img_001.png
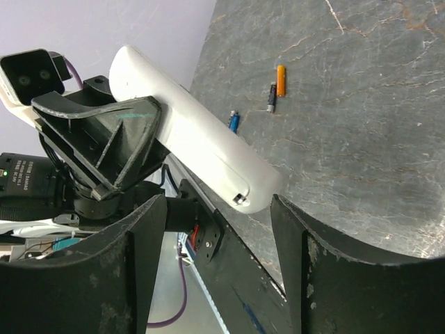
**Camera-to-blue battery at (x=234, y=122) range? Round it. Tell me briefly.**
18 inches from the camera.

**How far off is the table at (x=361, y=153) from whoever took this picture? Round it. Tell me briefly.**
10 inches, roughly.

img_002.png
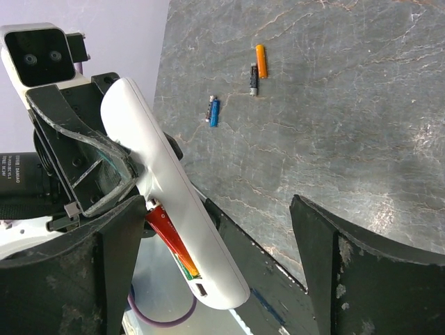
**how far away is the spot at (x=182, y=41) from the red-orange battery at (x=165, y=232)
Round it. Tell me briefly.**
The distance is about 19 inches.

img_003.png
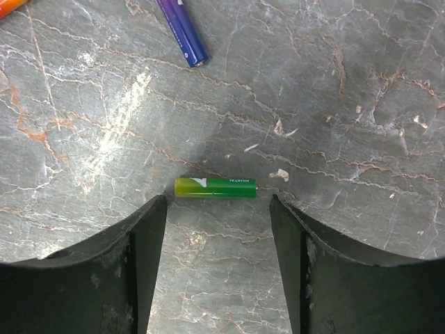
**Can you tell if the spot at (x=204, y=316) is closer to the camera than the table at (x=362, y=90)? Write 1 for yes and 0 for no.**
0

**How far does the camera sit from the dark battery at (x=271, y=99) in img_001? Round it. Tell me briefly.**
15 inches or so.

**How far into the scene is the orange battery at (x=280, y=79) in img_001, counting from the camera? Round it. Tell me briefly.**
It's roughly 14 inches from the lens.

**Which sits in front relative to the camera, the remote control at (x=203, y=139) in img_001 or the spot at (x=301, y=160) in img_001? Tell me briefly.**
Going with the remote control at (x=203, y=139) in img_001.

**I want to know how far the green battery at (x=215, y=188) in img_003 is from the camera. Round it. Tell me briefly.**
Approximately 6 inches.

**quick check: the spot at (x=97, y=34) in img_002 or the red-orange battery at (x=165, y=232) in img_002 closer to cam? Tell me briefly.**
The red-orange battery at (x=165, y=232) in img_002 is closer.

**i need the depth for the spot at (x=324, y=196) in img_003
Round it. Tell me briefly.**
Roughly 6 inches.

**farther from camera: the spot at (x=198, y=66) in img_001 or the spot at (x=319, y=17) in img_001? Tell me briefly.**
The spot at (x=198, y=66) in img_001 is further away.

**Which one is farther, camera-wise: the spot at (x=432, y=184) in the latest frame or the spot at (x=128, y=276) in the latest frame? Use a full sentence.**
It would be the spot at (x=432, y=184) in the latest frame.

